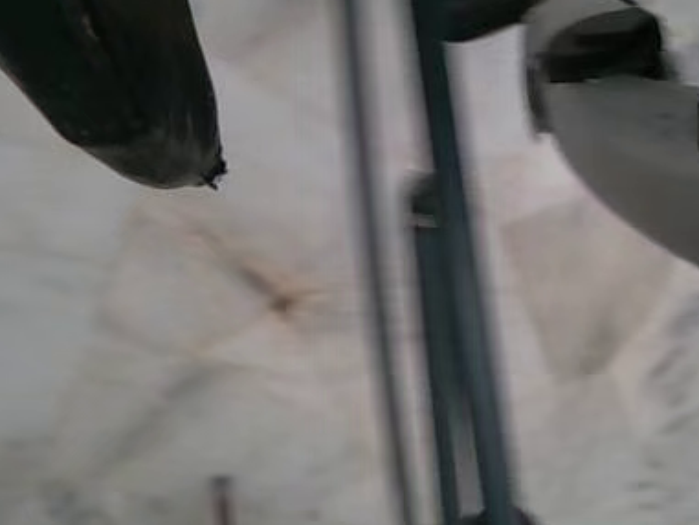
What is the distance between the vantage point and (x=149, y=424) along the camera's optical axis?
106.8 cm

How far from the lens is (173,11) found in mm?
83

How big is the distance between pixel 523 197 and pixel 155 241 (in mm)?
462

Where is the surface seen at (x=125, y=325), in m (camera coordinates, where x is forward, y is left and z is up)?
(0.973, 0.288, -0.081)

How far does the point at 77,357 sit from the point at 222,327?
0.193 meters

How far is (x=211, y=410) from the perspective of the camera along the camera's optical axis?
1.065 meters

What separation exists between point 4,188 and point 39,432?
369 mm

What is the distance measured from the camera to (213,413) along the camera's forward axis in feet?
3.511

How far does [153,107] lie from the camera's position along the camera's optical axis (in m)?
0.076

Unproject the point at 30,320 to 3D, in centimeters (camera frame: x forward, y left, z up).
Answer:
(96.1, 40.3, -7.3)

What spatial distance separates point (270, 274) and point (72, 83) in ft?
2.905

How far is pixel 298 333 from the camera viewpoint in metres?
1.004

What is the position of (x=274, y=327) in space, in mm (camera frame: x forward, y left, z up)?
(996, 99, -87)

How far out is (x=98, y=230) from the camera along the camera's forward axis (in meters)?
0.904

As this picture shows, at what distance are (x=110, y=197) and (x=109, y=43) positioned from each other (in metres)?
0.860

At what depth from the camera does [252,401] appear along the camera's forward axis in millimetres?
1062

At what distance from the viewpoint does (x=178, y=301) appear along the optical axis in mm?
961
